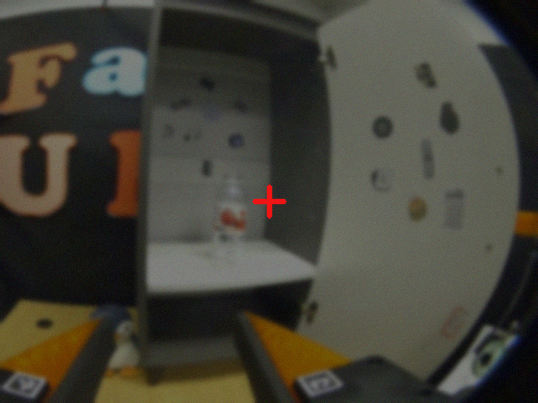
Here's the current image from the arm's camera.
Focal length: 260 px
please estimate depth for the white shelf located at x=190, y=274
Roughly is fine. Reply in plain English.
Roughly 43cm from the viewpoint.
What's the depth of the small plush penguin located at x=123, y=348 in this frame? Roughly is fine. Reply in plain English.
It's roughly 43cm from the lens.
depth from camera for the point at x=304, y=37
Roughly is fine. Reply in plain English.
Estimated at 48cm.
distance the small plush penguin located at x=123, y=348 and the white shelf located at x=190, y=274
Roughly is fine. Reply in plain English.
Straight line: 28cm.
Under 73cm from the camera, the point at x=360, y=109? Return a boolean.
true
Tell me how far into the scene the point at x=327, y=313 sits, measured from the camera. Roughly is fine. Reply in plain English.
It's roughly 47cm from the lens.
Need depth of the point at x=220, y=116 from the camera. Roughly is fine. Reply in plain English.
The point at x=220, y=116 sits about 68cm away.
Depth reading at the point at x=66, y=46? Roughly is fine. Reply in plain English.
It's 56cm away.
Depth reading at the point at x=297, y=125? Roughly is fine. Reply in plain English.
I'd estimate 64cm.
